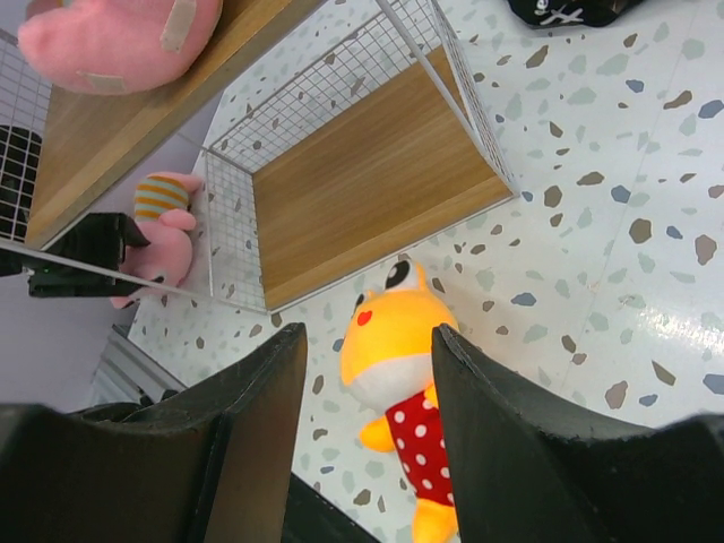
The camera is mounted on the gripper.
What's the as-the-crow-flies distance from the point at <553, 139> to the point at <83, 58> in centimetres? Tell me briefly.
=> About 33.6cm, straight-line.
From where this photo was taken, how far away is the point at <553, 139> in centimetres? Tell me briefly.
=> 37.5cm.
farther from camera: the point at <337, 417> than the point at <526, 370>?
=> yes
Which has the lower depth value, the point at <83, 58> or the point at <139, 514>? Tell me briefly.
=> I'd say the point at <139, 514>.
Tell me: the point at <215, 213> or the point at <378, 161>, which is nearer the camera? Tell me briefly.
=> The nearer one is the point at <378, 161>.
Roughly how far is the point at <337, 417> from the point at <526, 370> in the actual scene in centimetres? Tell me briefly.
=> The distance is about 18.6cm.
Work out how far the point at <139, 514> is from the point at <215, 213>. (in centimetres) Tell me briefly.
=> The distance is about 61.5cm.
